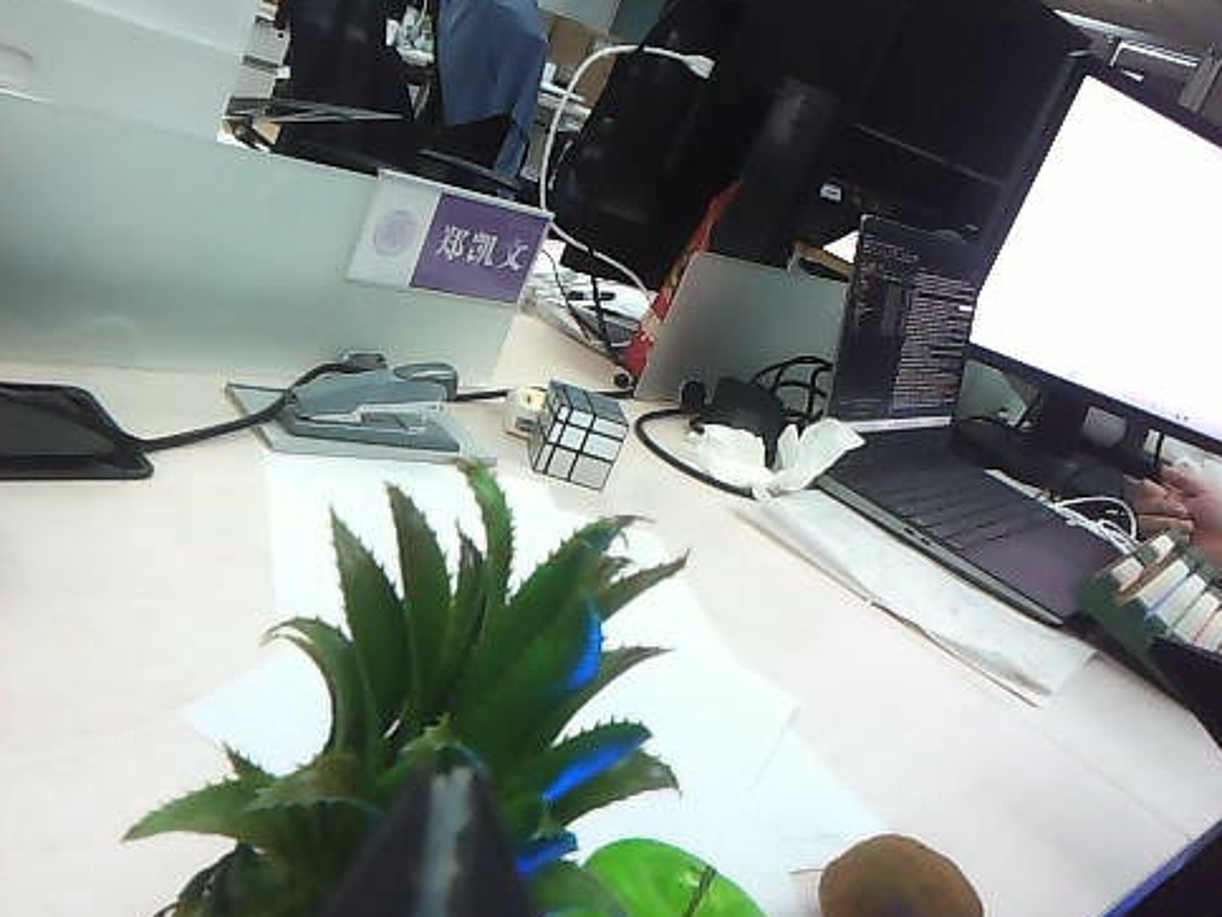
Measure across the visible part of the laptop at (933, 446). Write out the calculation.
Actual span ≈ 33.7 cm
Edge pixels: (854, 271), (1003, 600)
Span in the image = √((1003 − 854)² + (600 − 271)²) = 361 px
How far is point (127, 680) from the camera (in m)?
0.48
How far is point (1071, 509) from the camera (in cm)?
132.5
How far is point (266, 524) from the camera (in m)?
0.64
